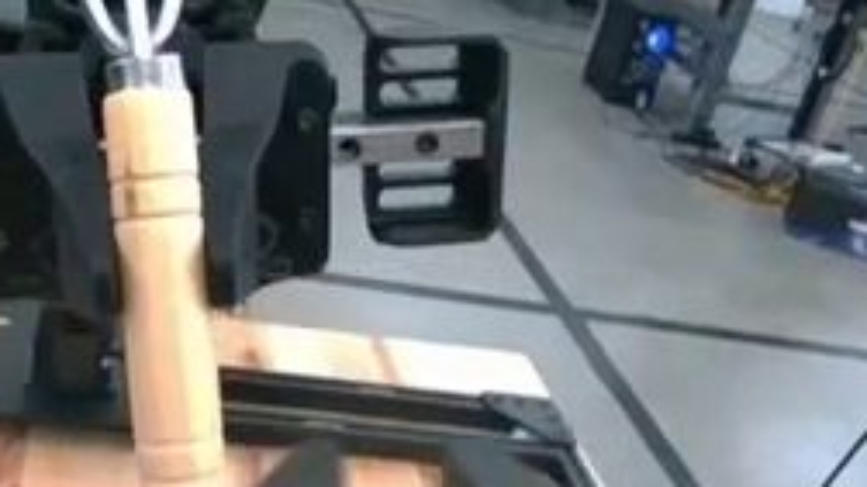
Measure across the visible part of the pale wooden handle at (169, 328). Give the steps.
Actual size ≈ 1.6 cm
Endpoints: (126, 333), (209, 325)
Size in the image = √((209 − 126)² + (333 − 325)²) = 83 px
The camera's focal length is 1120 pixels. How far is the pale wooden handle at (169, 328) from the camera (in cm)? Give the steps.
Distance from the camera = focal length × actual size / size in the image = 1120 × 1.6 / 83 = 21.6 cm
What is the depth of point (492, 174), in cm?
30.3
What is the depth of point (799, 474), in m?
2.680
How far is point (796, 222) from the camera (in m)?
4.264
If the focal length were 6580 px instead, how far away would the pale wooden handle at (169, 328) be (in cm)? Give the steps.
Distance from the camera = focal length × actual size / size in the image = 6580 × 1.6 / 83 = 126.8 cm
